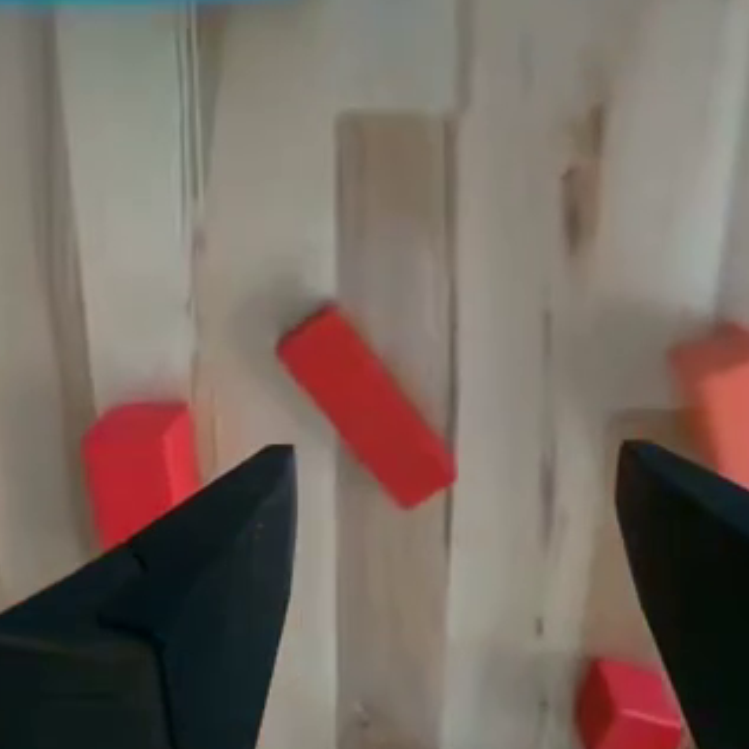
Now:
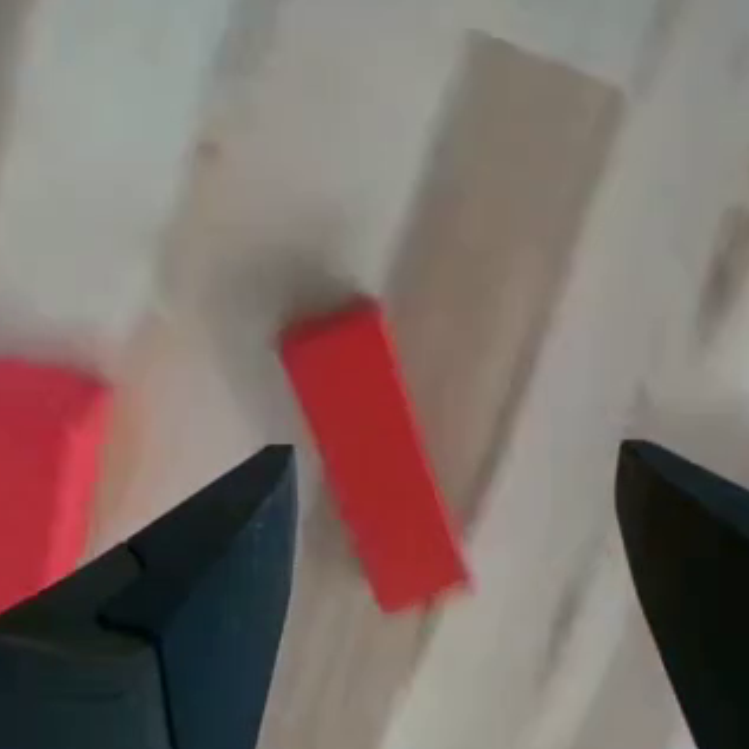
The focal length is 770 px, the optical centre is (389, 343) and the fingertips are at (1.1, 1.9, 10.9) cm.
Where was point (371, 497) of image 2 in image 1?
[370, 434]
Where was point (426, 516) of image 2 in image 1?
[412, 437]
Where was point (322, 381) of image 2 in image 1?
[312, 365]
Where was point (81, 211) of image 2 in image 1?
[136, 300]
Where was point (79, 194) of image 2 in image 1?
[132, 291]
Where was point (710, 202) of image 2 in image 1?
[545, 167]
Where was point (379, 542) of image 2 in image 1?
[389, 467]
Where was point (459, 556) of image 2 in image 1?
[451, 462]
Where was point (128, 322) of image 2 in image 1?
[186, 361]
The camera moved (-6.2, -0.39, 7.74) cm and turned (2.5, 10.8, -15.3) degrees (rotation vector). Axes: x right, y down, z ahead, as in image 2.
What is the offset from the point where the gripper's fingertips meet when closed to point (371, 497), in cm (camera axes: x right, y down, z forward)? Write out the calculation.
In image 1: (370, 434)
Lens distortion: small
With the camera's turn undone = (370, 434) rotated by (-2.5, -10.8, 15.3) degrees = (195, 443)
Disparity in x = 195 - 371 = -176 px
Pixels from centre = 195 - 389 = -194 px
Depth = (focal length * move right - pixels from centre * move ahead) / disparity = (770 * (-6.2) - (-194) * 7.74) / (-176) = (-4774 - (-1501.56)) / (-176) = -3272.44 / (-176) = 18.6 cm
Right of the camera = (x - centre x) * depth / focal length = (371 - 389) * 18.6 / 770 = -0.4 cm
Down from the camera = (y - centre y) * depth / focal length = (497 - 343) * 18.6 / 770 = 3.7 cm
From the fingertips = (right, down, depth) - fingertips = (-0.4, 3.7, 18.6) - (1.1, 1.9, 10.9) = (-1.5, 1.8, 7.7) cm
Would closing now pinch that exact spot? no
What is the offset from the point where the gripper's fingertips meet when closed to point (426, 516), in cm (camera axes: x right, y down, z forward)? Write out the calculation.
In image 1: (412, 437)
Lens distortion: small
With the camera's turn undone = (412, 437) rotated by (-2.5, -10.8, 15.3) degrees = (236, 456)
Disparity in x = 236 - 426 = -190 px
Pixels from centre = 236 - 389 = -153 px
Depth = (focal length * move right - pixels from centre * move ahead) / disparity = (770 * (-6.2) - (-153) * 7.74) / (-190) = (-4774 - (-1184.22)) / (-190) = -3589.78 / (-190) = 18.9 cm
Right of the camera = (x - centre x) * depth / focal length = (426 - 389) * 18.9 / 770 = 0.9 cm
Down from the camera = (y - centre y) * depth / focal length = (516 - 343) * 18.9 / 770 = 4.2 cm
From the fingertips = (right, down, depth) - fingertips = (0.9, 4.2, 18.9) - (1.1, 1.9, 10.9) = (-0.2, 2.3, 8.0) cm
Would closing now pinch that exact spot? no
